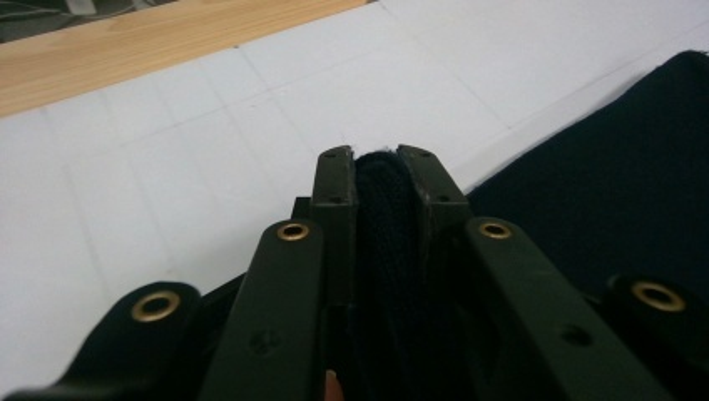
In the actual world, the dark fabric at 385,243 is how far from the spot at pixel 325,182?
0.023m

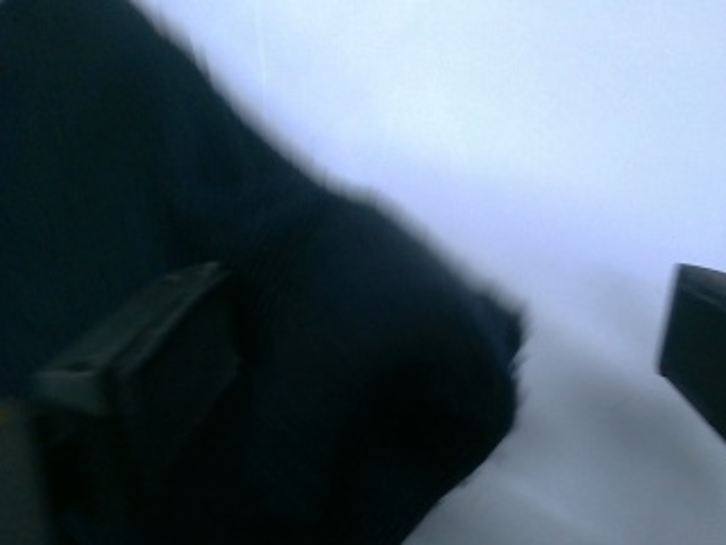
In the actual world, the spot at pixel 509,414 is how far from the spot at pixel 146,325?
0.069m

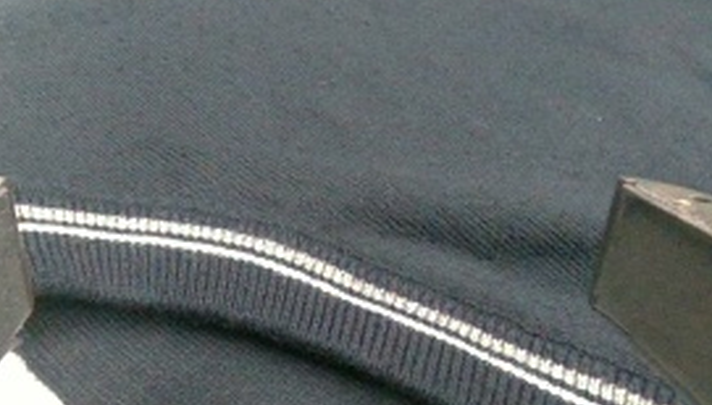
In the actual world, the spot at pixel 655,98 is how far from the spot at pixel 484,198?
0.119m

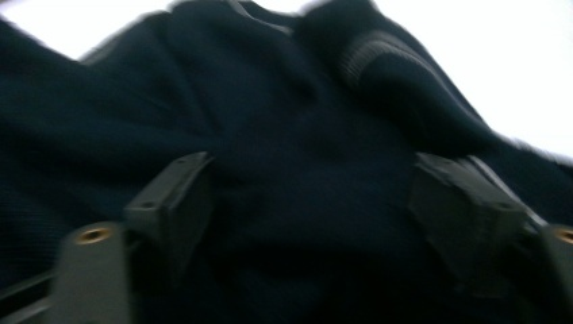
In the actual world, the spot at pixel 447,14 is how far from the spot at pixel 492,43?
0.074m

